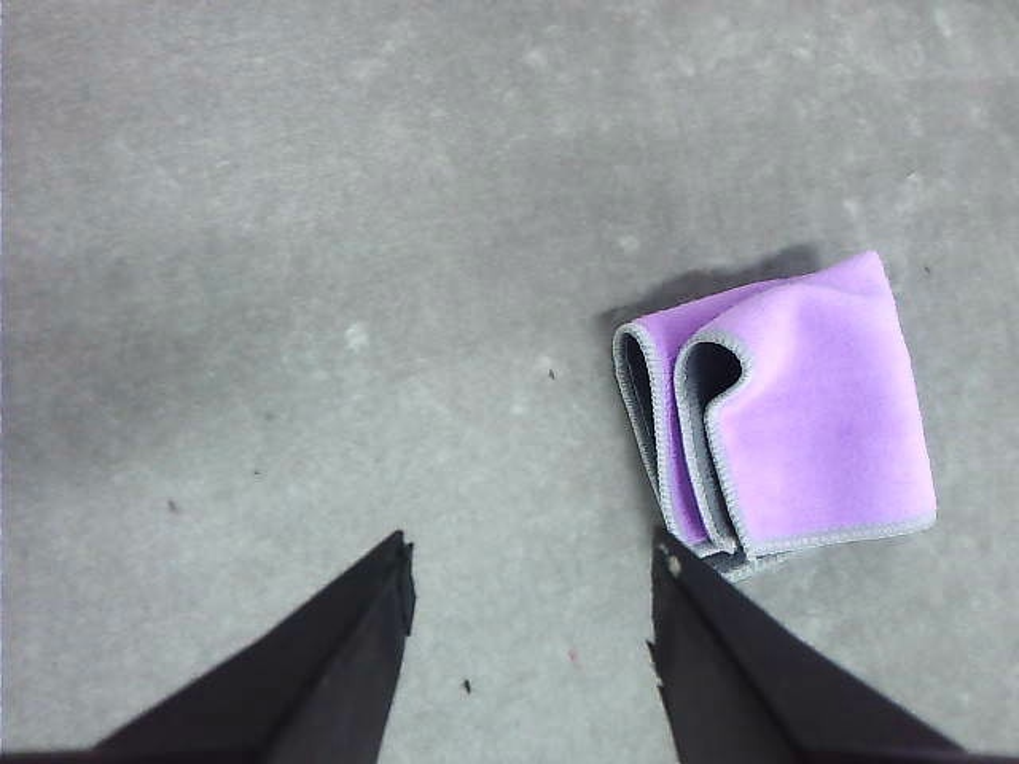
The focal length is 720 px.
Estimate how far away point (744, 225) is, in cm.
34.5
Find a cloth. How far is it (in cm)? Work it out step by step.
Location: (769, 390)
Edge pixels: (741, 286), (811, 544)
Span in the image = √((811 - 741)² + (544 - 286)²) = 267 px
True span ≈ 11.8 cm
Depth = focal length × true span / span in the image = 720 × 11.8 / 267 = 31.8 cm
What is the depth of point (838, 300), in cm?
33.5
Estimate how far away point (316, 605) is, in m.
0.098
